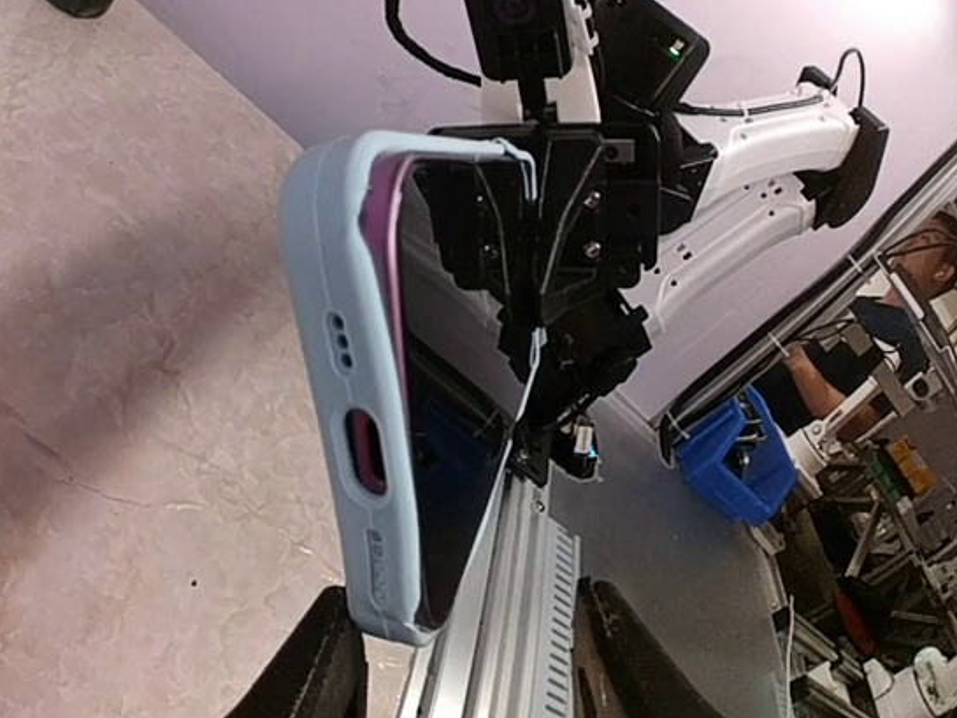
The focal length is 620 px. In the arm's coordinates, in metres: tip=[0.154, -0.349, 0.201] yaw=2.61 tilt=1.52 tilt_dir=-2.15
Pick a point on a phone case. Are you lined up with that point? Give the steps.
Phone case: at (339, 294)
Where the gripper would land if lowered straight down: below the picture
Offset right in the picture: about -0.049 m
Offset up in the picture: about 0.002 m
Picture right, in the arm's axes = (cos(yaw), sin(yaw)) = (cos(2.61), sin(2.61)) = (-0.862, 0.507)
Picture up, in the arm's axes = (-sin(yaw), cos(yaw)) = (-0.507, -0.862)
Move = offset right * picture right + offset up * picture up = -0.049 * (-0.862, 0.507) + 0.002 * (-0.507, -0.862) = (0.041, -0.027) m
New position = tip + move = (0.154, -0.349) + (0.041, -0.027) = (0.195, -0.376) m
Distance to move = sqrt(0.041^2 + (-0.027)^2) = 0.049 m
Lined up (within 0.02 m)? 0.049 >= 0.02, so no
